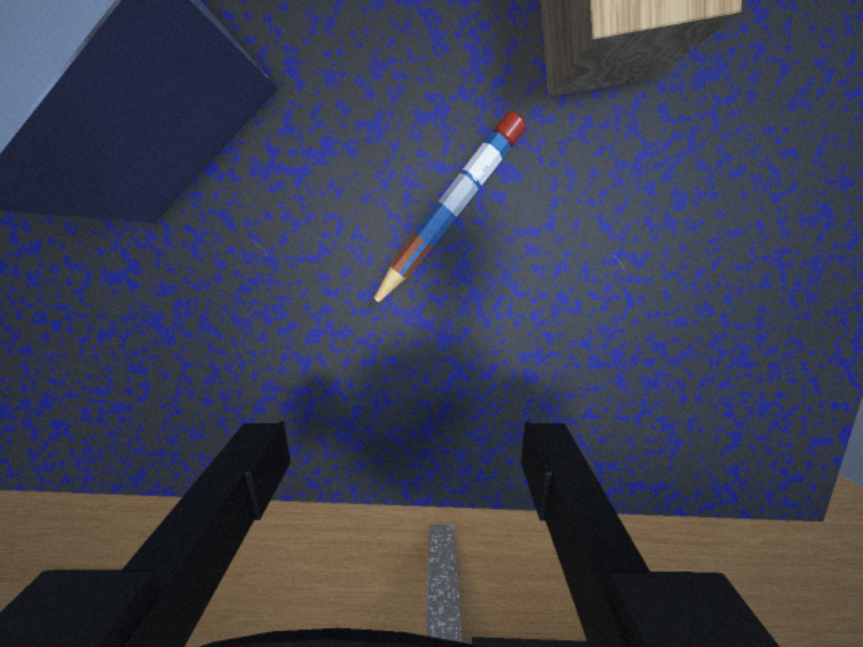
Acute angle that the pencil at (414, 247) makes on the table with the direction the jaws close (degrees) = 51
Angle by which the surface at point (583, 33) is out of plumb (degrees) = 0
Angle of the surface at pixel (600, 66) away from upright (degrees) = 0
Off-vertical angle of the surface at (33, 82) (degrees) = 90
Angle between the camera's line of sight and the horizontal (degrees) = 78
